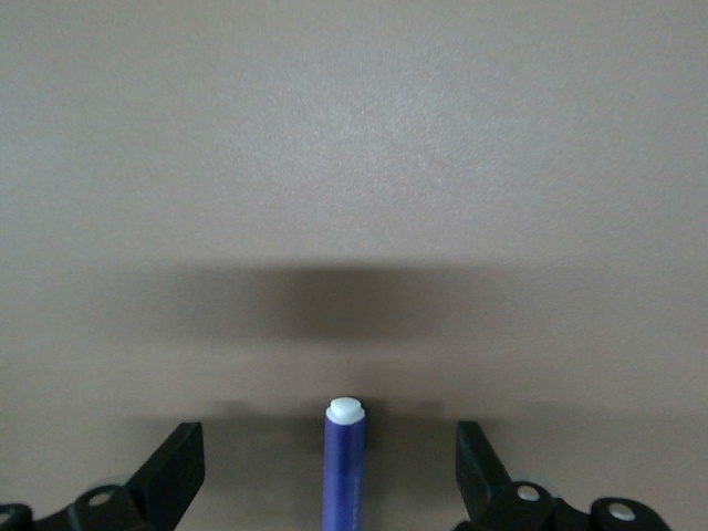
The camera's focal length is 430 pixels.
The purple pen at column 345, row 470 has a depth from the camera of 0.16 m.
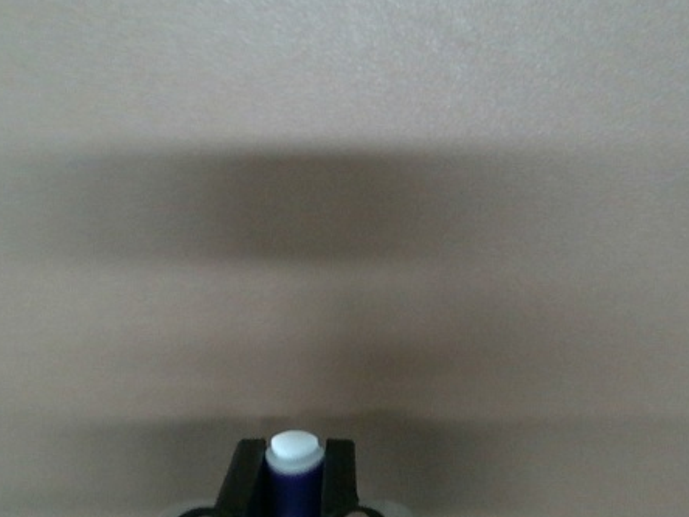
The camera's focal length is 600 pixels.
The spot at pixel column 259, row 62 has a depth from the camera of 0.14 m.
